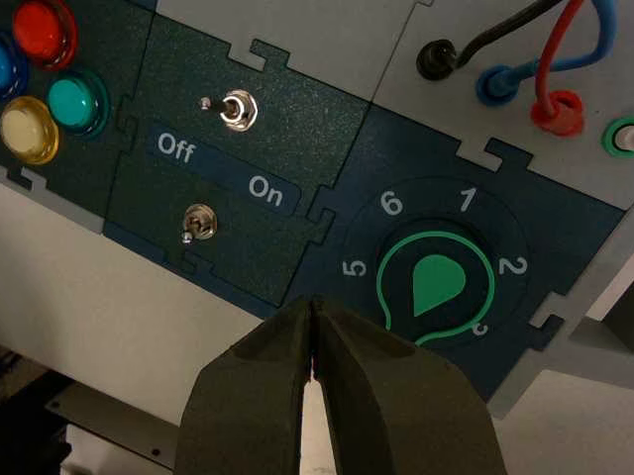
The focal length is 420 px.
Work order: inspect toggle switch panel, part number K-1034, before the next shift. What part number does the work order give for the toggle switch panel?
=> K-1034
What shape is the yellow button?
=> The yellow button is round.
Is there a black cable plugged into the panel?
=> Yes, a black cable is plugged in near the top.
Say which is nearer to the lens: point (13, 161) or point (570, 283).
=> point (570, 283)
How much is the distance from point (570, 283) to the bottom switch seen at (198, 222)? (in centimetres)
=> about 15.6 centimeters
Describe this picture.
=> A dark gripper reaches over a panel of puzzle-like tiles fitted with coloured buttons, toggle switches, a numbered dial and plugged-in cables.
